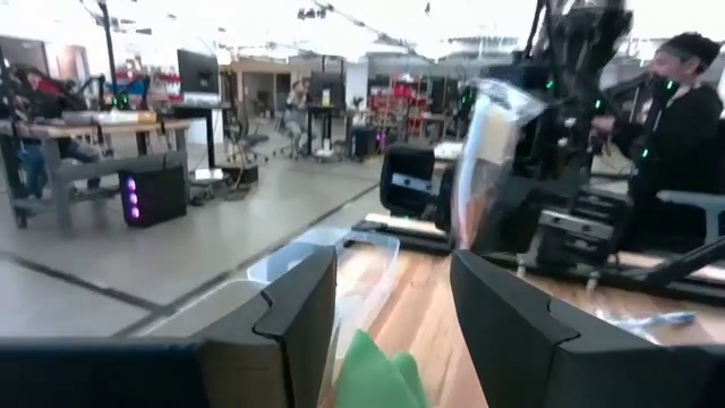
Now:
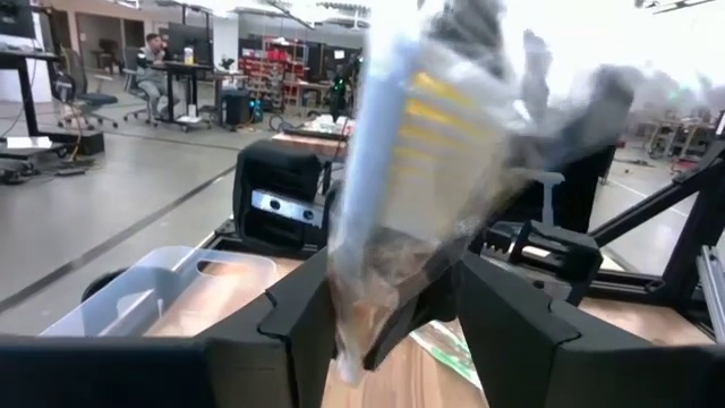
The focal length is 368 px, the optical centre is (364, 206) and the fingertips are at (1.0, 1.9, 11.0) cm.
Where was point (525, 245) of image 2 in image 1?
[578, 202]
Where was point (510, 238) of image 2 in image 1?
[565, 196]
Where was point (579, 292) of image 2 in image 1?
[616, 234]
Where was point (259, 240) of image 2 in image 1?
[398, 206]
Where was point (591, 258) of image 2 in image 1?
[622, 208]
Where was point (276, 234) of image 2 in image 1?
[407, 203]
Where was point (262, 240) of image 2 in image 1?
[399, 206]
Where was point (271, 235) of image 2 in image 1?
[404, 204]
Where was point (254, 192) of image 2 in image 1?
[394, 174]
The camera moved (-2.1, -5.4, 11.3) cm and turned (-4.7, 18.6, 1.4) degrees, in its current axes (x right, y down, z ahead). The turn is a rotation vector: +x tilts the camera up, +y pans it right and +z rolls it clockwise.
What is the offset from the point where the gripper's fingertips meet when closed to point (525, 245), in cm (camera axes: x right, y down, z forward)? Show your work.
Same point in image 1: (578, 202)
Lens distortion: small
Without the rotation = (578, 202) rotated by (4.7, -18.6, -1.4) degrees = (439, 170)
Disparity in x = 439 - 525 = -86 px
Pixels from centre = 439 - 364 = 75 px
Depth = (focal length · move right - pixels from centre · move ahead) / disparity = (368 · (-2.1) - 75 · 11.3) / (-86) = (-772.8 - 847.5) / (-86) = -1620.3 / (-86) = 18.8 cm
Right of the camera = (x - centre x) · depth / focal length = (525 - 364) · 18.8 / 368 = 8.2 cm
Down from the camera = (y - centre y) · depth / focal length = (245 - 206) · 18.8 / 368 = 2.0 cm
From the fingertips = (right, down, depth) - fingertips = (8.2, 2.0, 18.8) - (1.0, 1.9, 11.0) = (7.2, 0.1, 7.8) cm
Between the fingers? no
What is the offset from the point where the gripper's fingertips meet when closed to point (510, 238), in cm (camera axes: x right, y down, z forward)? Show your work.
Same point in image 1: (565, 196)
Lens distortion: small
Without the rotation = (565, 196) rotated by (4.7, -18.6, -1.4) degrees = (429, 165)
Disparity in x = 429 - 510 = -81 px
Pixels from centre = 429 - 364 = 65 px
Depth = (focal length · move right - pixels from centre · move ahead) / disparity = (368 · (-2.1) - 65 · 11.3) / (-81) = (-772.8 - 734.5) / (-81) = -1507.3 / (-81) = 18.6 cm
Right of the camera = (x - centre x) · depth / focal length = (510 - 364) · 18.6 / 368 = 7.4 cm
Down from the camera = (y - centre y) · depth / focal length = (238 - 206) · 18.6 / 368 = 1.6 cm
From the fingertips = (right, down, depth) - fingertips = (7.4, 1.6, 18.6) - (1.0, 1.9, 11.0) = (6.4, -0.3, 7.6) cm
Between the fingers? no
